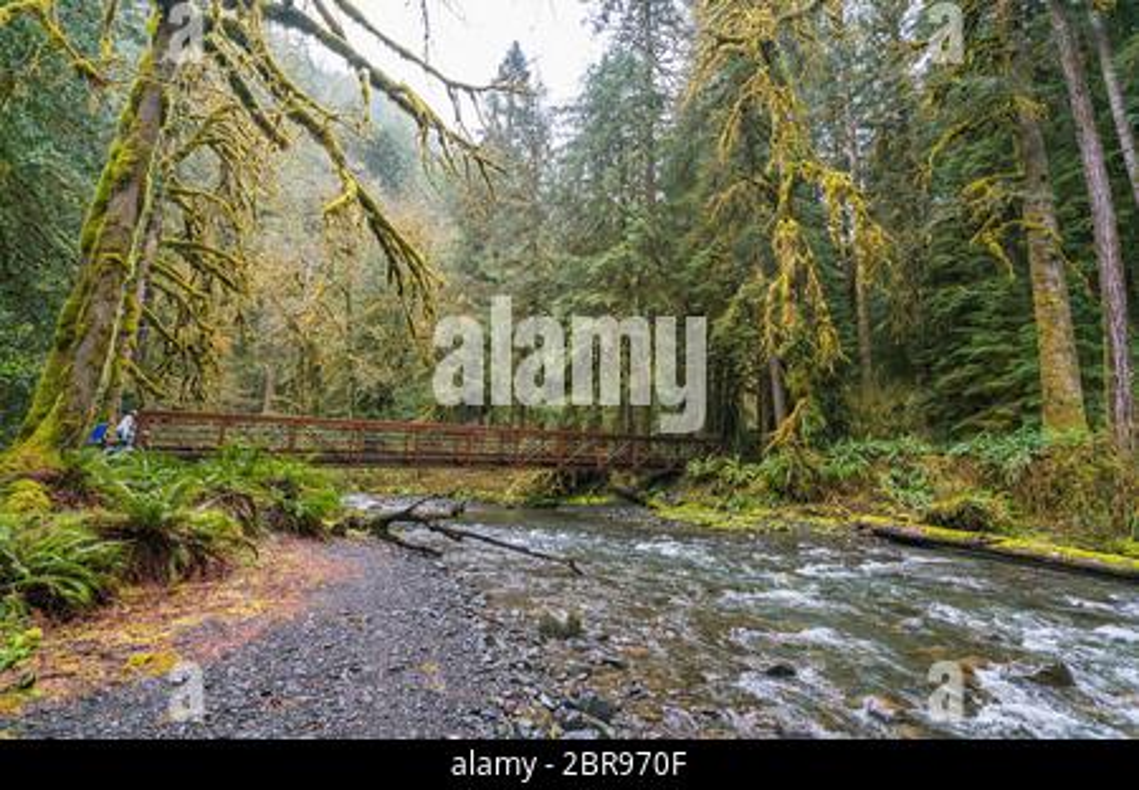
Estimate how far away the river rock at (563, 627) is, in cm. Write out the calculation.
Opposite edges: (537, 626), (582, 627)
Physical size ≈ 39.1 cm
Apparent size = sqrt((582 - 537)^2 + (627 - 626)^2) = 45 px
Focal length ≈ 560 px
Distance from the camera = focal length * physical size / apparent size = 560 * 39.1 / 45 = 486.6 cm
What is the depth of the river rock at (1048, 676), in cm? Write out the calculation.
Opposite edges: (1027, 677), (1074, 680)
Physical size ≈ 34.5 cm
Apparent size = sqrt((1074 - 1027)^2 + (680 - 677)^2) = 47 px
Distance from the camera = focal length * physical size / apparent size = 560 * 34.5 / 47 = 411.1 cm
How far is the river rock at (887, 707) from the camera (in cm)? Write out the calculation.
Opposite edges: (863, 698), (906, 720)
Physical size ≈ 30.9 cm
Apparent size = sqrt((906 - 863)^2 + (720 - 698)^2) = 48 px
Distance from the camera = focal length * physical size / apparent size = 560 * 30.9 / 48 = 360.5 cm
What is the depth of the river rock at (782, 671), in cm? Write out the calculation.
Opposite edges: (764, 671), (797, 673)
Physical size ≈ 24.7 cm
Apparent size = sqrt((797 - 764)^2 + (673 - 671)^2) = 33 px
Distance from the camera = focal length * physical size / apparent size = 560 * 24.7 / 33 = 419.2 cm
